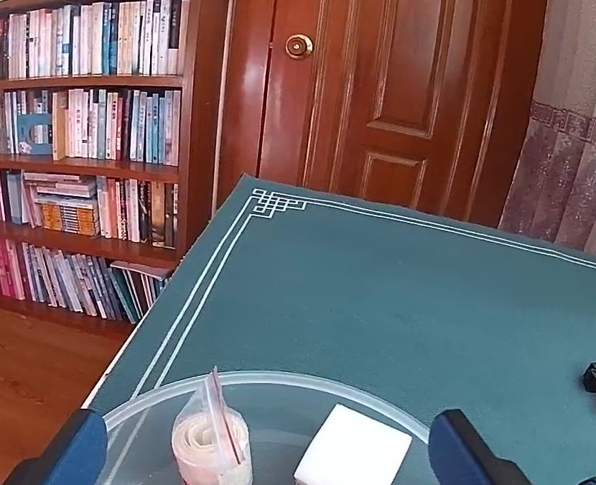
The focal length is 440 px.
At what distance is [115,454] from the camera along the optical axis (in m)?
0.193

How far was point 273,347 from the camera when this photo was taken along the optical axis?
1.065 ft

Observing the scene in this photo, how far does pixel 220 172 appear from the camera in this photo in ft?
4.277

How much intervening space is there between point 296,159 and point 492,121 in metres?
0.576

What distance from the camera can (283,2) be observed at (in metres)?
1.079

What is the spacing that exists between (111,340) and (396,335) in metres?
1.208

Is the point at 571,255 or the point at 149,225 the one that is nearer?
the point at 571,255

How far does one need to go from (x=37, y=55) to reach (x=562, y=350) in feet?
4.610

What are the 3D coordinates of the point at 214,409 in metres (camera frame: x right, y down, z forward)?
(-0.039, 0.079, 0.196)

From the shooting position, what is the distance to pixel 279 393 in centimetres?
24.1

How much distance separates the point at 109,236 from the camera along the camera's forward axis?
49.72 inches

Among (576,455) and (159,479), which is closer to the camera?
(159,479)

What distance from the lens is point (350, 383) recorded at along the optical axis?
29.9 centimetres

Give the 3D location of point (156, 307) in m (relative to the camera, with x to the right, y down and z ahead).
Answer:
(-0.117, 0.053, 0.349)

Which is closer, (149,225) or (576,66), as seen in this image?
(576,66)

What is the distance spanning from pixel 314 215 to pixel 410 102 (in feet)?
2.463

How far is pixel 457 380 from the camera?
31.4 centimetres

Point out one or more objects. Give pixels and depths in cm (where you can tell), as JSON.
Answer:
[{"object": "white sponge", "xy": [358, 465], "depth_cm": 20.3}, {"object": "door", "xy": [405, 16], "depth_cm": 105.7}, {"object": "bookshelf", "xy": [59, 125], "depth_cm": 112.7}, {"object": "clear round container", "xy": [275, 379]}]
